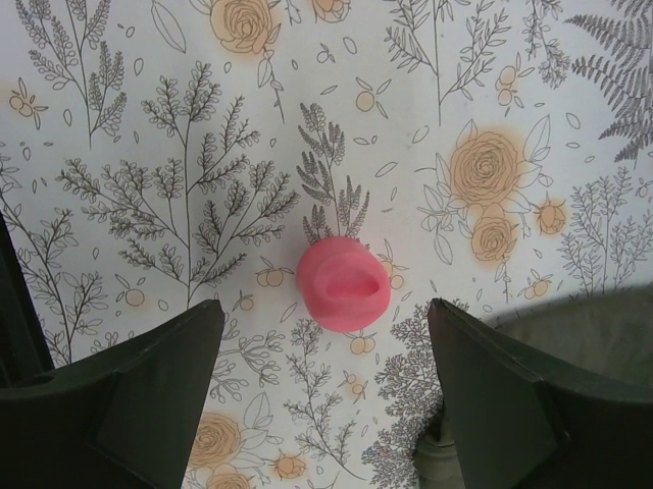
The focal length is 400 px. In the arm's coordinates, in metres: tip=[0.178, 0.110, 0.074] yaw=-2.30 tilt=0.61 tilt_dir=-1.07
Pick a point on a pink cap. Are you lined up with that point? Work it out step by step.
Pink cap: at (343, 282)
Going straight down, the gripper lands at: (299, 255)
Error right in the picture ≈ 0.017 m
Error up in the picture ≈ -0.007 m
Picture right, in the arm's axes = (cos(yaw), sin(yaw)) = (cos(-2.30), sin(-2.30)) = (-0.666, -0.746)
Picture up, in the arm's axes = (-sin(yaw), cos(yaw)) = (0.746, -0.666)
Move = error right × picture right + error up × picture up = 0.017 × (-0.666, -0.746) + (-0.007) × (0.746, -0.666) = (-0.017, -0.008) m
Target = tip + move = (0.178, 0.110) + (-0.017, -0.008) = (0.161, 0.102) m
Length of the move = √((-0.017)² + (-0.008)²) = 0.019 m
Lined up (within 0.02 m)? 0.019 < 0.02, so yes
